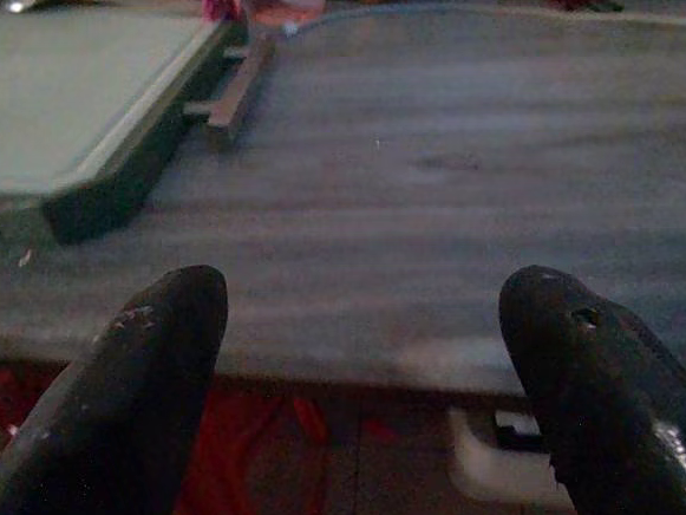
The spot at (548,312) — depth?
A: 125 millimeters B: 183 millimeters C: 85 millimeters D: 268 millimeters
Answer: C
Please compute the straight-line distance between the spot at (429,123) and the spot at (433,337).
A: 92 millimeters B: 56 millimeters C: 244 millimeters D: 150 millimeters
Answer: D
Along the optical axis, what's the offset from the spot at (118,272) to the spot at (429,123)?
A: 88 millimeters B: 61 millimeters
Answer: A
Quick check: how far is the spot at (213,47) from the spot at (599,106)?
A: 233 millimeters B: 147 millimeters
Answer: A
